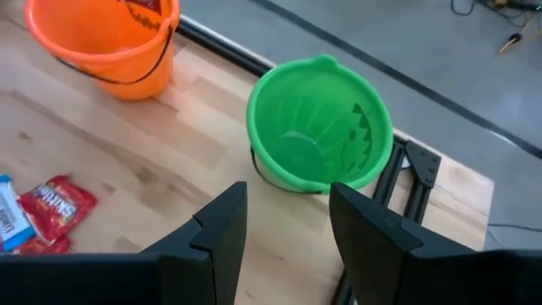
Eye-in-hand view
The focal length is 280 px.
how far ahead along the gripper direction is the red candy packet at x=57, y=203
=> 7.9 inches
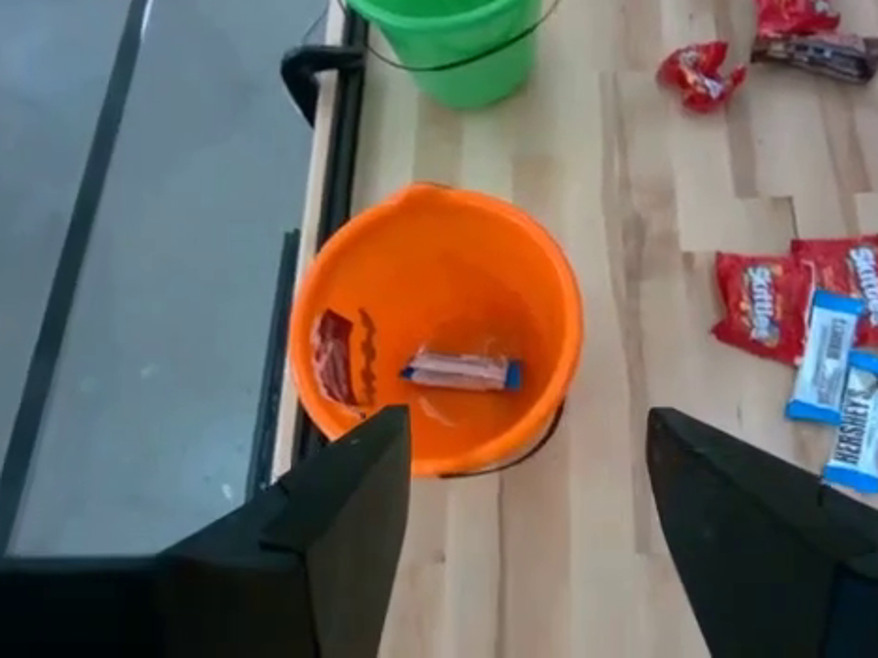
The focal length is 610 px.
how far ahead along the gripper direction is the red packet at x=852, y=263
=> 13.2 inches
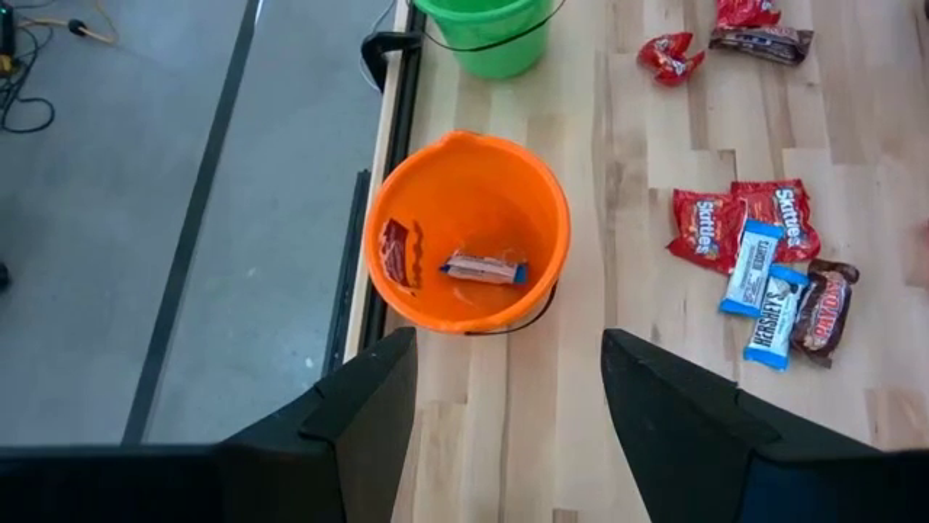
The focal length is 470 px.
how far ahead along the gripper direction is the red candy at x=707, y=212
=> 14.0 inches
